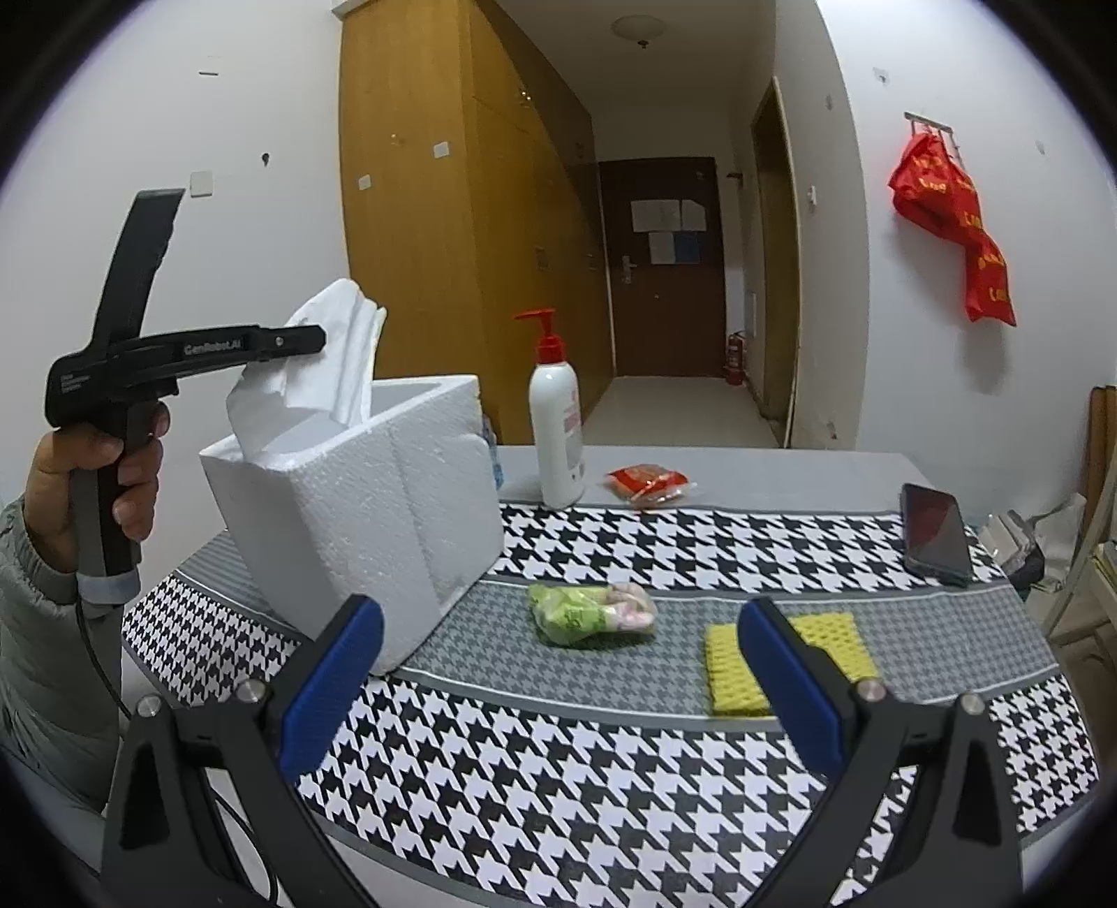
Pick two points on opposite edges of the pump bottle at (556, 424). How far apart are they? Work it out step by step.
Real size: about 20.0 cm
Edge pixels: (541, 309), (568, 507)
Size in pixels = sqrt((568 - 541)^2 + (507 - 309)^2) = 200 px
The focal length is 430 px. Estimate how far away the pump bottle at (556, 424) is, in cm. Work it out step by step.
Depth = focal length * real size / size in pixels = 430 * 20.0 / 200 = 43.0 cm
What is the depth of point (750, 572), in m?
0.319
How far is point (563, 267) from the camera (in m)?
2.295
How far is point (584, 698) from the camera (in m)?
0.237
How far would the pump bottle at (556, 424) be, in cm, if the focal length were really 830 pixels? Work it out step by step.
Depth = focal length * real size / size in pixels = 830 * 20.0 / 200 = 83.0 cm
